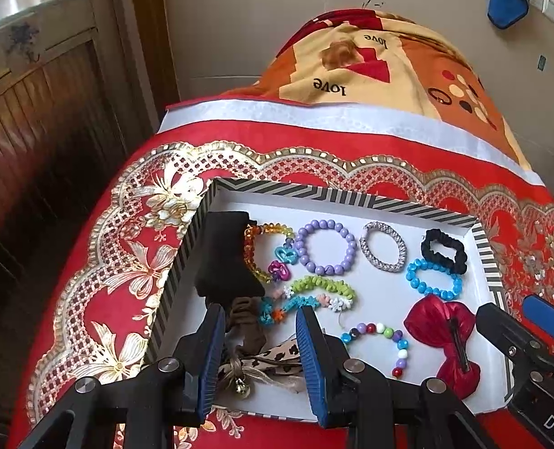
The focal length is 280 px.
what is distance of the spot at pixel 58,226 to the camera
36.8 cm
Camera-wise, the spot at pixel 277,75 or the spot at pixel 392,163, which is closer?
The spot at pixel 392,163
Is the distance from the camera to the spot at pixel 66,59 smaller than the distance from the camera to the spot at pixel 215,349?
No
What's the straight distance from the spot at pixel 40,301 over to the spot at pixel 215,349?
43.1 cm
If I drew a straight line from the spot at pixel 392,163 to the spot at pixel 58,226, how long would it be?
52.8 cm
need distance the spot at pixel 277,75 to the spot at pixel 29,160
43.4 cm
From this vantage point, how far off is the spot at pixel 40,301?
31.6 cm
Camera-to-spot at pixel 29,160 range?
28.6 cm
